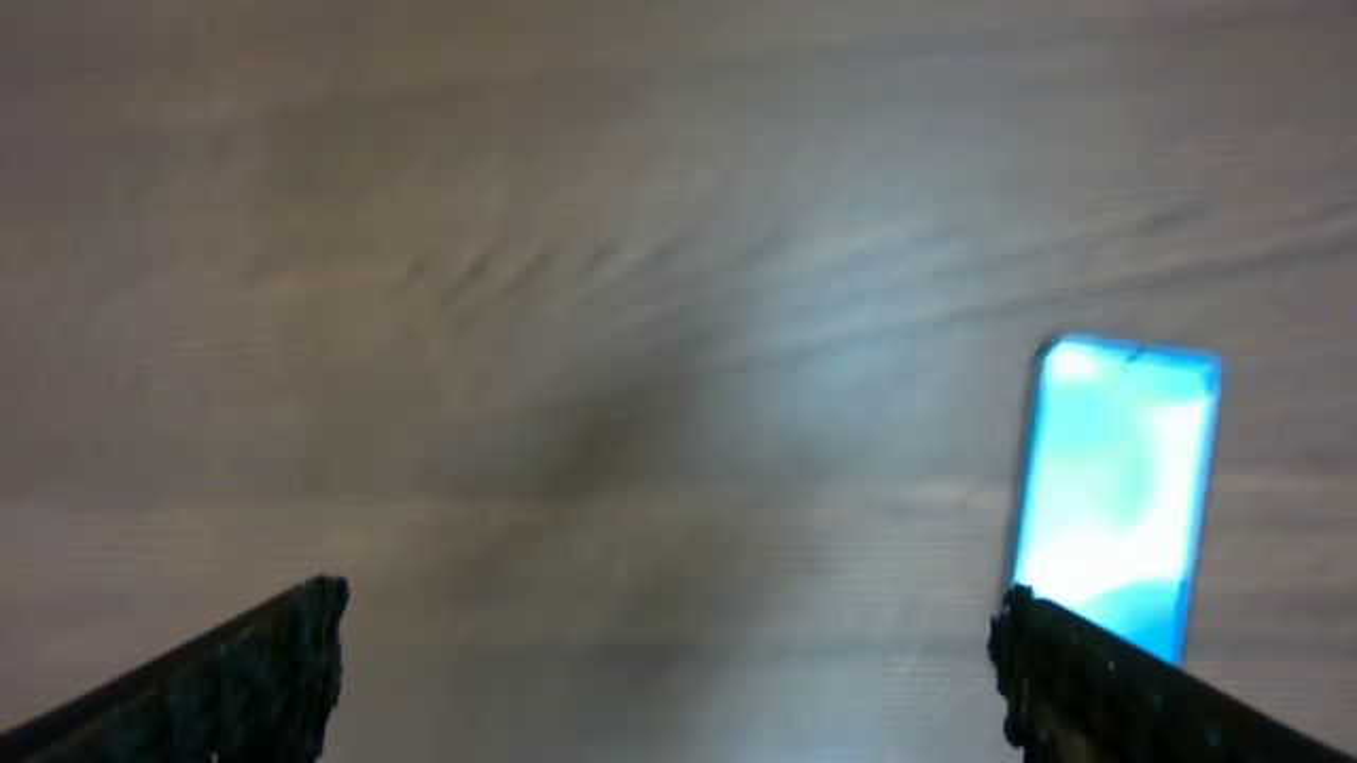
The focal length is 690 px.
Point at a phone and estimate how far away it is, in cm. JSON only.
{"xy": [1129, 395], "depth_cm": 30.5}
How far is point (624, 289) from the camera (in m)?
0.33
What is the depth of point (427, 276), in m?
0.34
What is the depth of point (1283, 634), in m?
0.31
